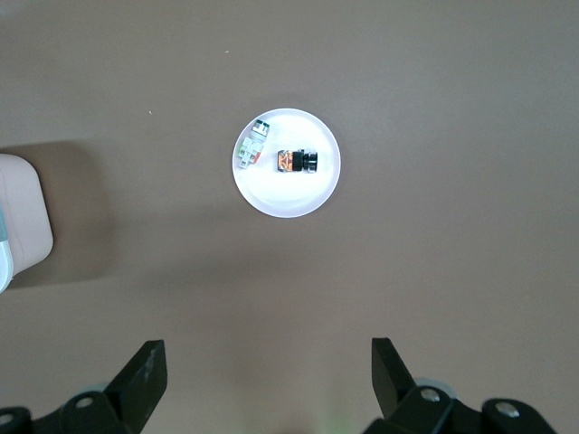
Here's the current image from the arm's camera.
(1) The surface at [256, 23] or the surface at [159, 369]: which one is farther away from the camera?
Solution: the surface at [256, 23]
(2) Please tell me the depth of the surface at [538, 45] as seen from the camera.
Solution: 57.2 centimeters
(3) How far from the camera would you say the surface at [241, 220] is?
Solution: 63.2 centimeters
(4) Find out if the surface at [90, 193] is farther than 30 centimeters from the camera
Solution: yes
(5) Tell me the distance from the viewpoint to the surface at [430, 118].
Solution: 59.5 centimeters
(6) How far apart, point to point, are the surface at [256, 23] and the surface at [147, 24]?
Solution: 18.3 centimeters
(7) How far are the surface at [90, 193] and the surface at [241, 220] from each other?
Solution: 27.8 centimeters
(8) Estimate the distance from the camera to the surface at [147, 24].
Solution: 57.9 centimeters
